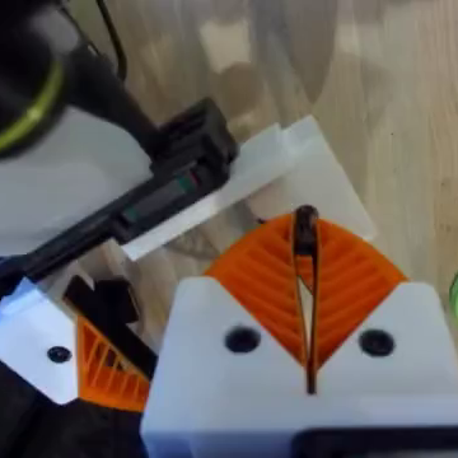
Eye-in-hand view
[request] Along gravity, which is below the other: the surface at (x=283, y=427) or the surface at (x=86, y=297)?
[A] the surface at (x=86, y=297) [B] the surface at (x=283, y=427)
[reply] [A] the surface at (x=86, y=297)
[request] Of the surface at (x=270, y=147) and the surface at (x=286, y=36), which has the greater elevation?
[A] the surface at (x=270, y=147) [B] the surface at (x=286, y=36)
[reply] [A] the surface at (x=270, y=147)
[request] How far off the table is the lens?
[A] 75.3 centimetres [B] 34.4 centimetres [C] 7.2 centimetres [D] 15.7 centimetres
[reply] [B] 34.4 centimetres
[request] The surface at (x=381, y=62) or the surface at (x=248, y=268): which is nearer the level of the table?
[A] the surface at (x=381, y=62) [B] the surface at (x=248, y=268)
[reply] [A] the surface at (x=381, y=62)
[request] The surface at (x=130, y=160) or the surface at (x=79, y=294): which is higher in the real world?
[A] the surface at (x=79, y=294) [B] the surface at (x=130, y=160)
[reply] [B] the surface at (x=130, y=160)
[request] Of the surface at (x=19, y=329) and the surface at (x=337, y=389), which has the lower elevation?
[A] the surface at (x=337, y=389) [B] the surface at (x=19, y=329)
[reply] [B] the surface at (x=19, y=329)
